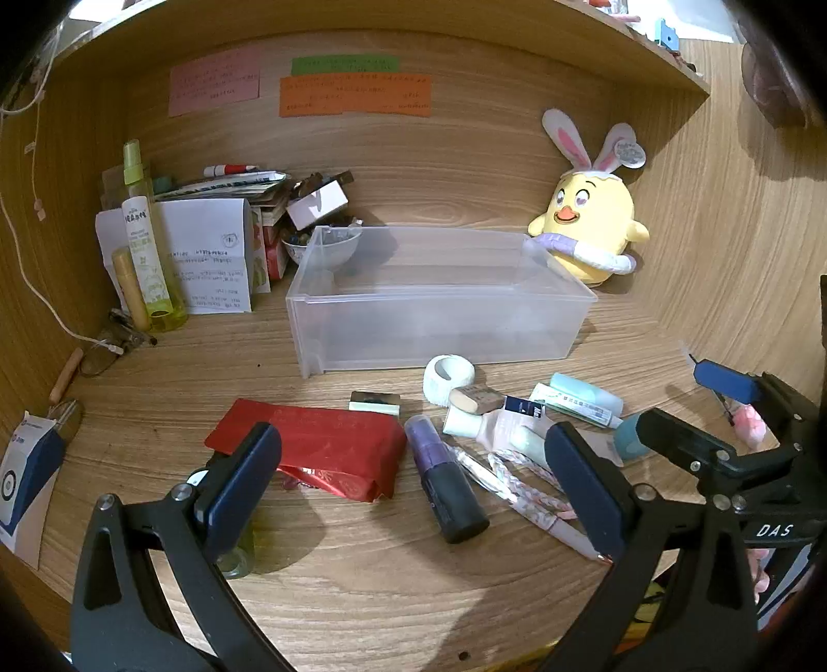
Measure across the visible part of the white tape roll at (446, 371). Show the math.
Actual size: about 4.3 cm
Edge pixels: (425, 396), (464, 359)
Size in the image = sqrt((464 - 425)^2 + (396 - 359)^2) = 54 px
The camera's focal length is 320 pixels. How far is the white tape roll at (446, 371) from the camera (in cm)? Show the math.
Depth = focal length * actual size / size in the image = 320 * 4.3 / 54 = 25.5 cm
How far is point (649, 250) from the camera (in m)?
0.372
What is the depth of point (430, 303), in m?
0.228
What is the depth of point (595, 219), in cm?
35.6
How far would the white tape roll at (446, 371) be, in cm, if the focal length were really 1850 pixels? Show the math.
Depth = focal length * actual size / size in the image = 1850 * 4.3 / 54 = 147.3 cm
